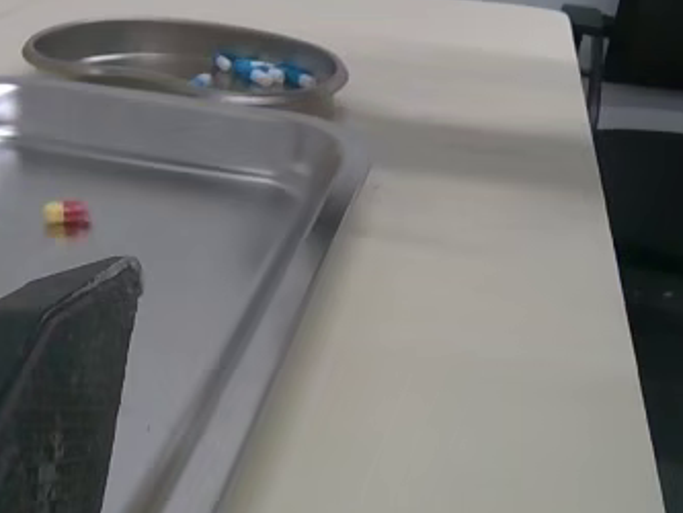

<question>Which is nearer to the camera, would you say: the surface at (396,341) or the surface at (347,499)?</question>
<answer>The surface at (347,499).</answer>
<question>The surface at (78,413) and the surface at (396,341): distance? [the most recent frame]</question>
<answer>Roughly 190 mm.</answer>
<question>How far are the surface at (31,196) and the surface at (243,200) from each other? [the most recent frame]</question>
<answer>Roughly 86 mm.</answer>
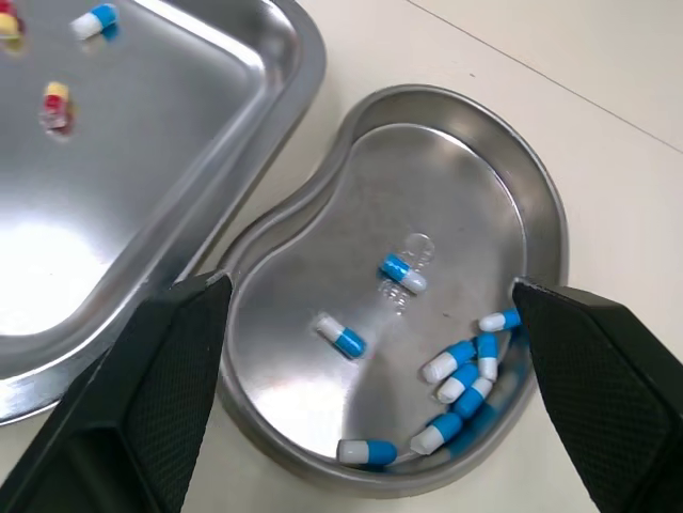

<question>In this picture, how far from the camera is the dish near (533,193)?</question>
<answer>Roughly 206 mm.</answer>
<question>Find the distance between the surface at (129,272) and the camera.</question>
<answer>Roughly 143 mm.</answer>
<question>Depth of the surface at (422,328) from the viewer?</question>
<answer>Roughly 171 mm.</answer>
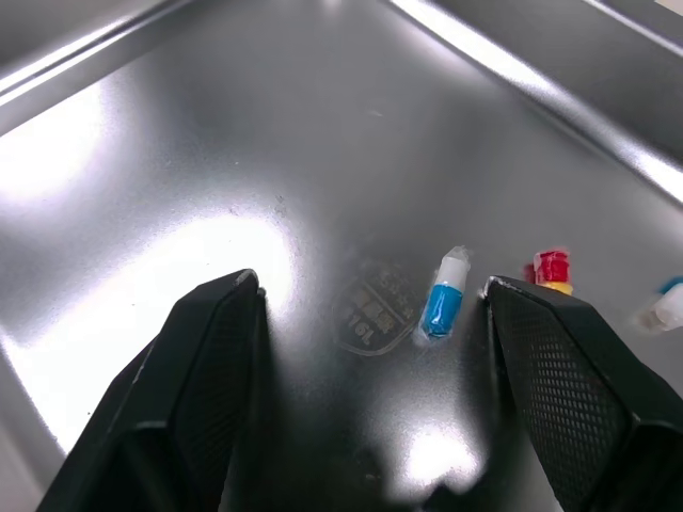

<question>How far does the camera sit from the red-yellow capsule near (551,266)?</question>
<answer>Roughly 103 mm.</answer>
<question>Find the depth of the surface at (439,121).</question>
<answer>Roughly 127 mm.</answer>
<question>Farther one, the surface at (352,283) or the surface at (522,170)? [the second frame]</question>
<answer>The surface at (522,170).</answer>
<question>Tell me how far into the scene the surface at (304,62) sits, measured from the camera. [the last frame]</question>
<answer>Roughly 134 mm.</answer>
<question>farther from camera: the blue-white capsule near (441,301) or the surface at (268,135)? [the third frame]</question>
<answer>The surface at (268,135).</answer>
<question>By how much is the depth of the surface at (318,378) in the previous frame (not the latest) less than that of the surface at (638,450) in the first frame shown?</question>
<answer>84 mm.</answer>
